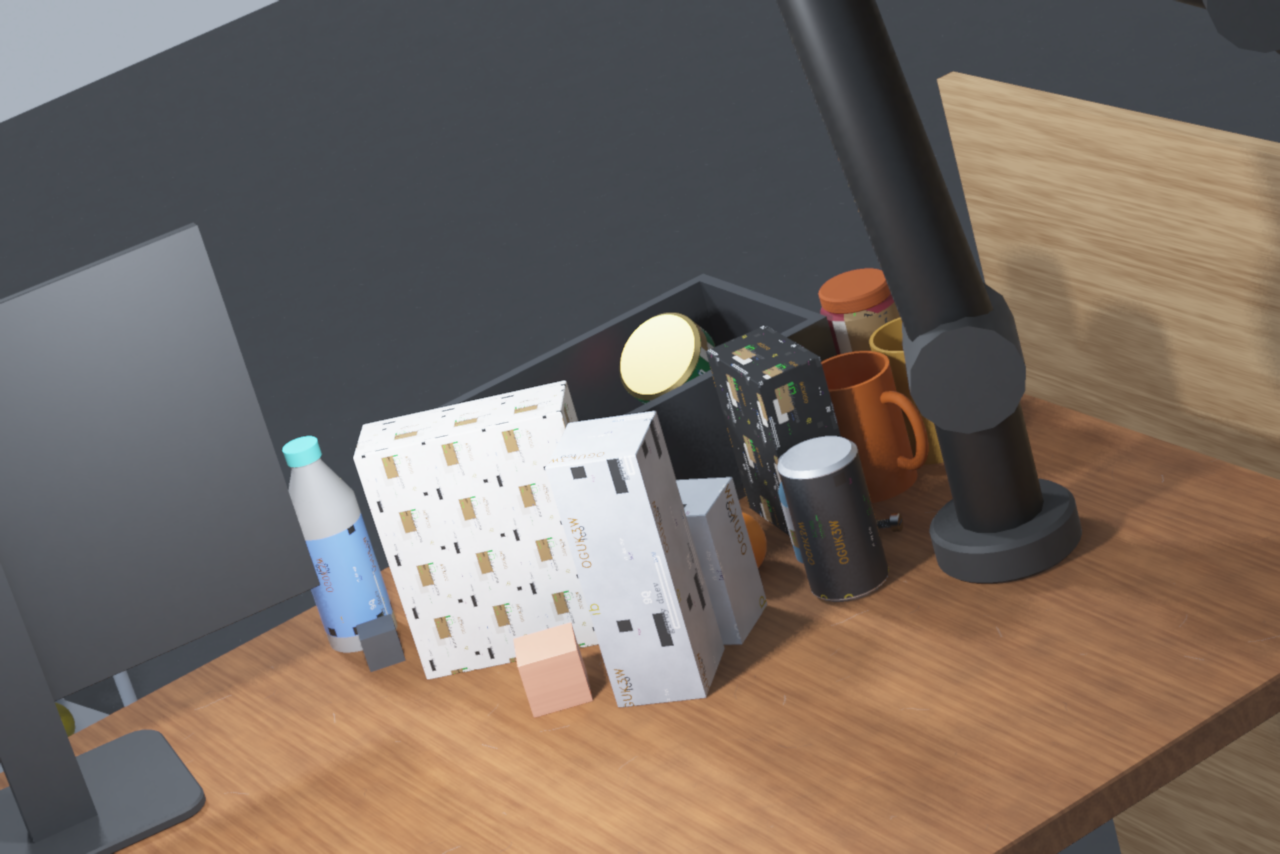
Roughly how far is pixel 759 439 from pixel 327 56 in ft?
14.561

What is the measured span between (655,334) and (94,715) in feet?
6.006

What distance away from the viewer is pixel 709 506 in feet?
8.662

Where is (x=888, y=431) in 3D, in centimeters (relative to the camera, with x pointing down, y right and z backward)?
(0.4, 21.1, -282.3)

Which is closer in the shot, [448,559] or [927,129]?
[448,559]

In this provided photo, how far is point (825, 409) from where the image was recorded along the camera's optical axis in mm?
2778

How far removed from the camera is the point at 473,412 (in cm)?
269.6

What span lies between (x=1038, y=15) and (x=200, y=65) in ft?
6.717

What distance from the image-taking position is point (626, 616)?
2.595 meters

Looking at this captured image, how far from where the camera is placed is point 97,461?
2.623 metres

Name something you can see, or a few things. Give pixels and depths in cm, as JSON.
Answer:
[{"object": "box", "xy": [769, 409], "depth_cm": 275.5}, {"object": "bottle", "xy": [336, 547], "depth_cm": 280.5}]

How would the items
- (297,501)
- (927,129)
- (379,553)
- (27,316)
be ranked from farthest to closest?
(927,129), (379,553), (297,501), (27,316)

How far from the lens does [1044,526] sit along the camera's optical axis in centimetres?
264.9

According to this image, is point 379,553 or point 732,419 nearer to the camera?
point 732,419

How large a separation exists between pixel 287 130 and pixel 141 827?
417.4cm

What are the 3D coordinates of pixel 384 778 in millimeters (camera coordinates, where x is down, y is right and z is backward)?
(279, -203, -2634)

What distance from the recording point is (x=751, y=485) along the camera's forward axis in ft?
9.399

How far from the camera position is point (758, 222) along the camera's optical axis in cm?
558.2
